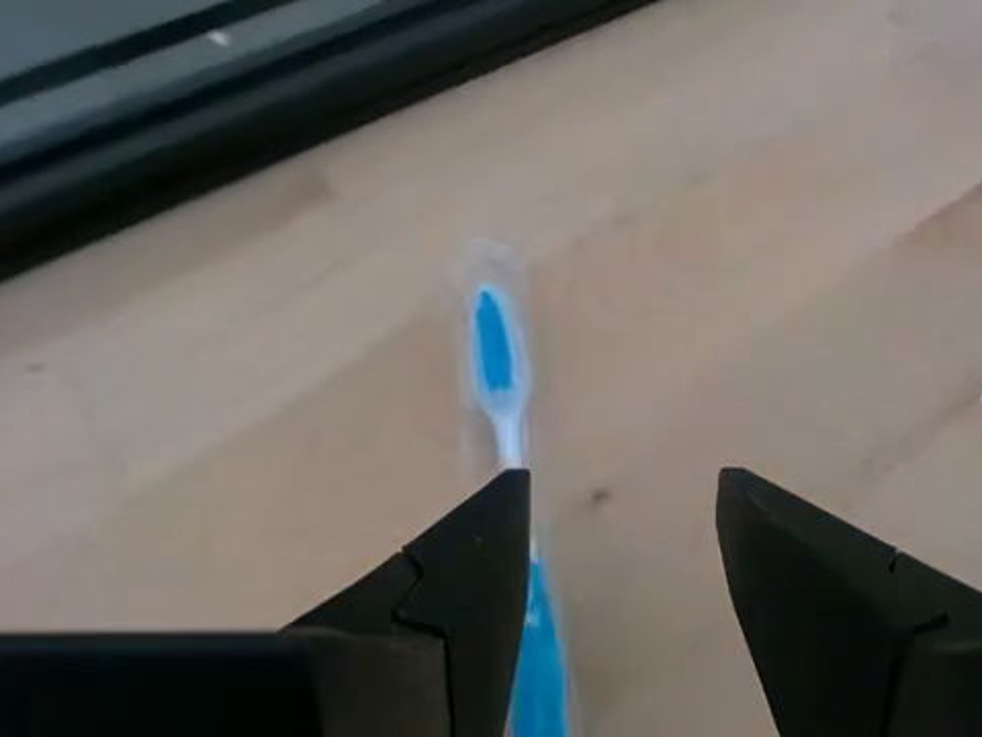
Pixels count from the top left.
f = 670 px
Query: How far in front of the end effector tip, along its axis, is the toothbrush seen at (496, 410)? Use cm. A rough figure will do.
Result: Approx. 4 cm.
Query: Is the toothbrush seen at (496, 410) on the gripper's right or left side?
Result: My answer: left.
